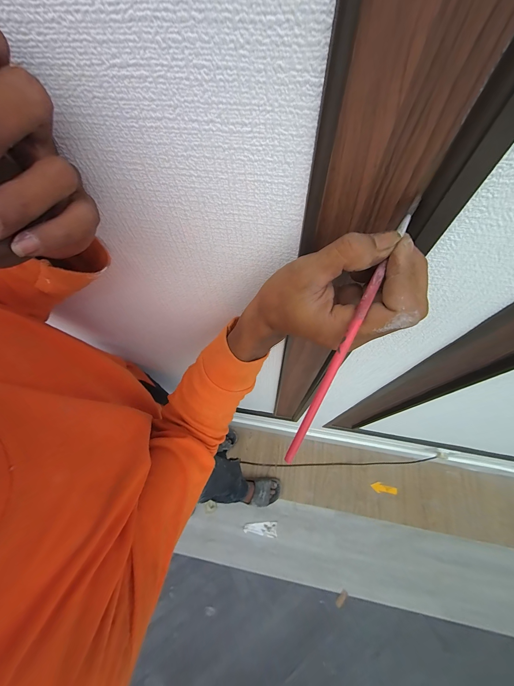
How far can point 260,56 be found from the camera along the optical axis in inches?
4.73

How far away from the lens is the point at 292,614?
107.5 centimetres

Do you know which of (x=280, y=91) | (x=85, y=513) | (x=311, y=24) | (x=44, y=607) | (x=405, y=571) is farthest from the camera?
(x=405, y=571)

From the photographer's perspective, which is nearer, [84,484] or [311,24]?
[311,24]

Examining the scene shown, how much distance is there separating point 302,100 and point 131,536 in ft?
1.067

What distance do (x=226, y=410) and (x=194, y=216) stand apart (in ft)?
0.759

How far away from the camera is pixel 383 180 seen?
0.167 m

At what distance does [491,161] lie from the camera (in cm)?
14.1

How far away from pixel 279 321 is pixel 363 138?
12.9 centimetres

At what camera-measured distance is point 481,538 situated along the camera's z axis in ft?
3.700

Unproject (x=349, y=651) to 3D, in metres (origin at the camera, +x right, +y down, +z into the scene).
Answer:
(0.374, 1.241, 1.025)

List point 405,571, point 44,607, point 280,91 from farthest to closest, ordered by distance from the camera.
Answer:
point 405,571
point 44,607
point 280,91

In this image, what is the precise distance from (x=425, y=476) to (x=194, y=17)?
65.44 inches

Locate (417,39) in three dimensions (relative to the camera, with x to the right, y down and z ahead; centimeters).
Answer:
(7.1, -13.4, 11.2)

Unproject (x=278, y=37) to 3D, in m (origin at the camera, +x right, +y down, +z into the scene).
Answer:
(0.010, -0.137, 0.114)

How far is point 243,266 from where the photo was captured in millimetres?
254

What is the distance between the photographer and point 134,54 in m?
0.127

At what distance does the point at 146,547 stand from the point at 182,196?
0.970 feet

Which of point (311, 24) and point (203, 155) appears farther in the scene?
point (203, 155)

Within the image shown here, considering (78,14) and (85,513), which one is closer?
(78,14)

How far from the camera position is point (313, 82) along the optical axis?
0.125 metres

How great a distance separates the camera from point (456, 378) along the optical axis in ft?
1.357

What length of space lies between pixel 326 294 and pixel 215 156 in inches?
4.61
